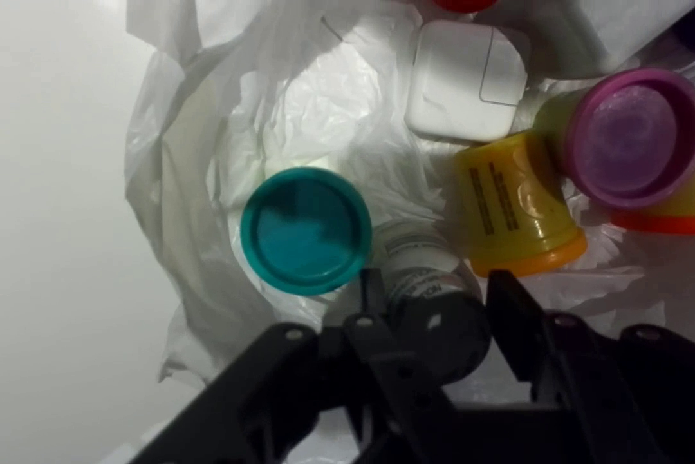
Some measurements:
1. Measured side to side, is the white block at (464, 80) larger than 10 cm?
no
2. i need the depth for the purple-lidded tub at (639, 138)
approx. 17.7 cm
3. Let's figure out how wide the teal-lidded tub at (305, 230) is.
approx. 5.1 cm
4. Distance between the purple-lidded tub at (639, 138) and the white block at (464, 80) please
approx. 6.9 cm
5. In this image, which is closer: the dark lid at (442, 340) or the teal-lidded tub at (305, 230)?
the dark lid
